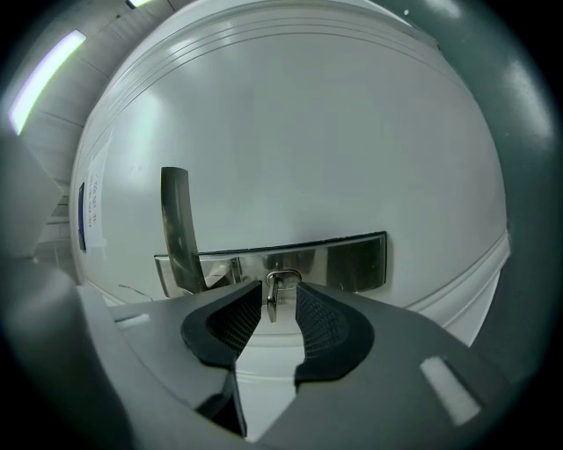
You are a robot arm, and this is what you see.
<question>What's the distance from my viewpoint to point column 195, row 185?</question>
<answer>14.3 centimeters.</answer>
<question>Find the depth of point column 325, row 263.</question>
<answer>13.2 centimeters.</answer>
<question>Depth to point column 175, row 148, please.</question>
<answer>14.3 centimeters.</answer>
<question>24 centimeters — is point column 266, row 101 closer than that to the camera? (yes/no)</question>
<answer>Yes.</answer>
